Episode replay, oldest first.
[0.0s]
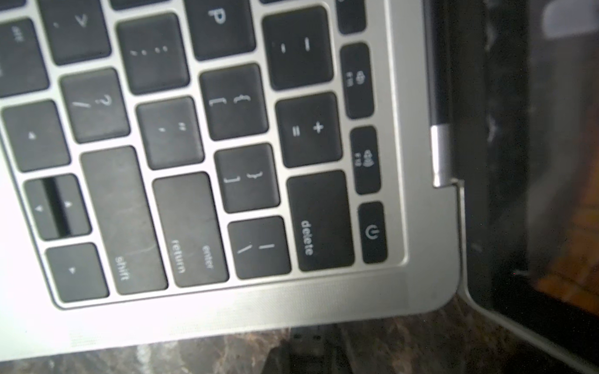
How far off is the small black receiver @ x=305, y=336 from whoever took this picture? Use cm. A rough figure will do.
9
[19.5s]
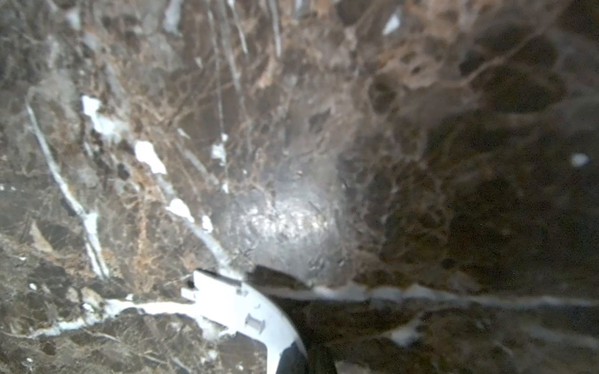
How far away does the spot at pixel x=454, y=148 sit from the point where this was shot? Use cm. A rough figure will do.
7
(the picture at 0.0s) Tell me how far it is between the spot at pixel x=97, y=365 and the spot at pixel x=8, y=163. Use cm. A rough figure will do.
7
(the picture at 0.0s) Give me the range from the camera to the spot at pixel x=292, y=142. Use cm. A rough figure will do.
7
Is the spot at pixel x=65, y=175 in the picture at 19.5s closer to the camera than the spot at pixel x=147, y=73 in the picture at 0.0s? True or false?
False.
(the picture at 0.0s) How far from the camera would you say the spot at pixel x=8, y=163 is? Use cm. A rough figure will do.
8
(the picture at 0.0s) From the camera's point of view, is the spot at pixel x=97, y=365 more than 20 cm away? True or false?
False.
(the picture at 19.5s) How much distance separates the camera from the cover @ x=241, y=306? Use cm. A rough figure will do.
11
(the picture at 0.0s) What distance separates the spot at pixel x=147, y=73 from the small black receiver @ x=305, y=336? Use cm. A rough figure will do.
8
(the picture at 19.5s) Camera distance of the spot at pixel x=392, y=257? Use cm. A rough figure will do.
8
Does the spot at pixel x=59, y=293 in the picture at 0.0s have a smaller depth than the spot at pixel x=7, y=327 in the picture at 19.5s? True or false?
True.
